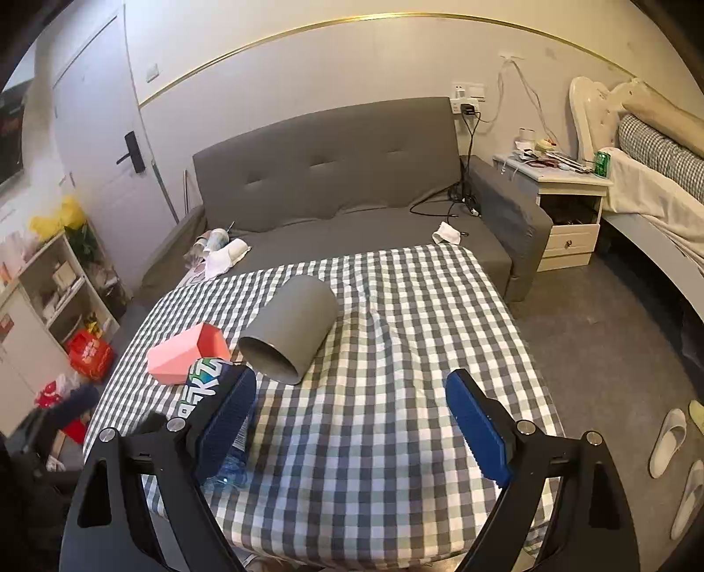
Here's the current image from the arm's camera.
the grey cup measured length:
4.6 inches.
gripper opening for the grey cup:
2.7 inches.
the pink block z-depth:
9.7 inches.
